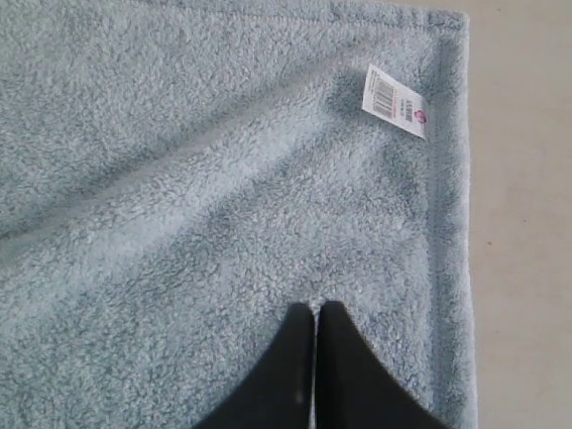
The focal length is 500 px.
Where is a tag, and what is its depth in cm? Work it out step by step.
Pixel: (394, 103)
Edges: (364, 86), (426, 116)
Apparent span = √((426 − 364)² + (116 − 86)²) = 69 px
Actual span ≈ 3.9 cm
Distance = focal length × actual span ÷ apparent span = 500 × 3.9 ÷ 69 = 28.3 cm
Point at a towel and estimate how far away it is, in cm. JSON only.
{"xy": [201, 185], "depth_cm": 24.0}
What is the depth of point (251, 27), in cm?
27.5
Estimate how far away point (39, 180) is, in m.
0.230
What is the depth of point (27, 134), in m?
0.236
